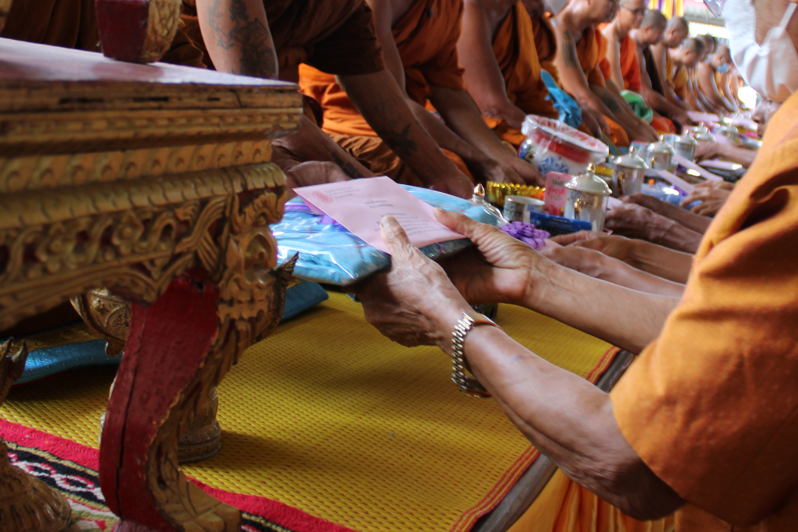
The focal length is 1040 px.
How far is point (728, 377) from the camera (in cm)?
80.0
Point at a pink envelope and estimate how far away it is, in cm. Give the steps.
Position in the image: (372, 209)
Endpoints: (294, 189), (462, 235)
Span in the image = √((462 - 294)² + (235 - 189)²) = 174 px
Real span ≈ 20.2 cm
Distance = focal length × real span / span in the image = 1040 × 20.2 / 174 = 120.7 cm
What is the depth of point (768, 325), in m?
0.794
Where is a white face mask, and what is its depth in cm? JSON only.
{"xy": [777, 43], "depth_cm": 101.9}
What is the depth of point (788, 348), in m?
0.787
